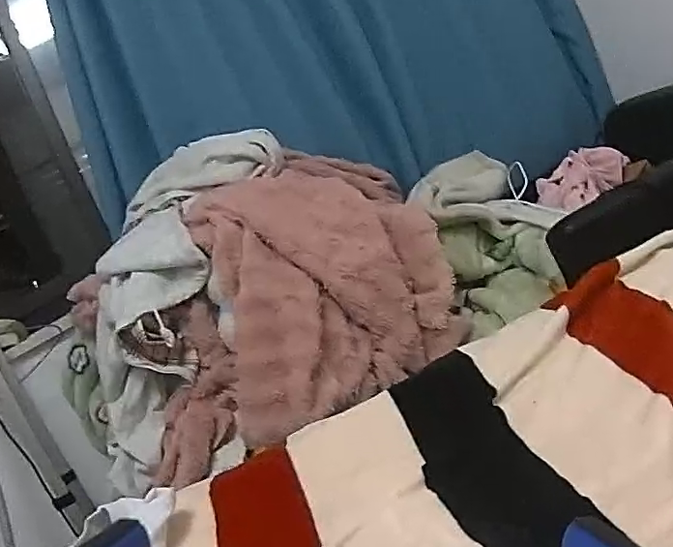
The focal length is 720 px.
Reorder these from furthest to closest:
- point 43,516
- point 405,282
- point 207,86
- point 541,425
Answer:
point 207,86, point 43,516, point 405,282, point 541,425

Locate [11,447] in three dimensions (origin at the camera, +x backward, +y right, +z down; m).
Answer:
(-1.524, -0.765, 0.388)

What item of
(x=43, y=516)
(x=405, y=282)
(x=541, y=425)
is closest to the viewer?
(x=541, y=425)

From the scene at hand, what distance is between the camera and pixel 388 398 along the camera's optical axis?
0.716 meters

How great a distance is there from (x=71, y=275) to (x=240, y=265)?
862mm

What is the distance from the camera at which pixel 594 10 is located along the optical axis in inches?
74.45

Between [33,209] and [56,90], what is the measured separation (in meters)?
0.338

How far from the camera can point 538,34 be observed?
1960 millimetres

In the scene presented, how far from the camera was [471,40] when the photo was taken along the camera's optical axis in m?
1.913

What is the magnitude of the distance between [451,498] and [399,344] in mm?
735

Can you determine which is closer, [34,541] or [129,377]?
[129,377]

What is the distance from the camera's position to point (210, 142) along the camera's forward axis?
1501 mm

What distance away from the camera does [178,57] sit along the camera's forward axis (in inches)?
68.73

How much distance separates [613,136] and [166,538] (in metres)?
1.667

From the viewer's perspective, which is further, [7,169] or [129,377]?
[7,169]

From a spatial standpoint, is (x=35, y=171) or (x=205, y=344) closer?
(x=205, y=344)

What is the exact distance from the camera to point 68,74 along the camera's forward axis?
1.672m

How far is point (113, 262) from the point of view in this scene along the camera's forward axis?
1.382m

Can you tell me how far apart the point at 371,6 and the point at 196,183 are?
2.544 ft

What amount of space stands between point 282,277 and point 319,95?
75.7cm

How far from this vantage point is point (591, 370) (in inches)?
23.86

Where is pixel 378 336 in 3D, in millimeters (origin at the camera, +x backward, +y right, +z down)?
(-1262, 74, 110)

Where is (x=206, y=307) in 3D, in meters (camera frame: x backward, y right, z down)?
(-1.329, -0.243, 0.060)
